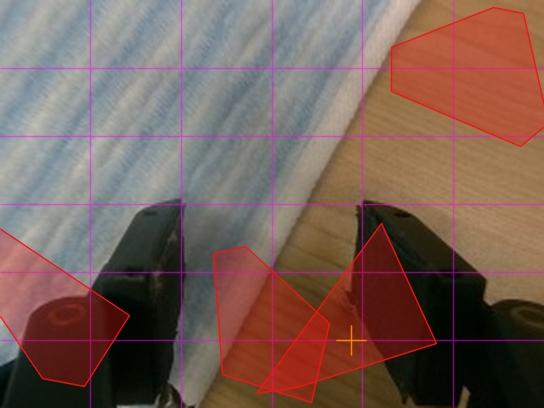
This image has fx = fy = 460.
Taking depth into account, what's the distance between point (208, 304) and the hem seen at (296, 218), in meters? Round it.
around 0.03 m
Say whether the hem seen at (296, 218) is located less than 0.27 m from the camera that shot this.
yes
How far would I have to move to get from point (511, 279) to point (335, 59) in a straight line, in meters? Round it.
around 0.07 m
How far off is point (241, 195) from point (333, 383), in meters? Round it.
around 0.05 m
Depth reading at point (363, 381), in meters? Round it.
around 0.11 m
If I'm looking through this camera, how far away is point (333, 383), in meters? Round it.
around 0.11 m
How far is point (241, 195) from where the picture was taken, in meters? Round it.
around 0.12 m
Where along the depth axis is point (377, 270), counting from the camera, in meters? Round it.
around 0.09 m
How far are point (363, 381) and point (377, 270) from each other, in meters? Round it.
around 0.04 m
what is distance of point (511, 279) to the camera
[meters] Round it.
around 0.12 m
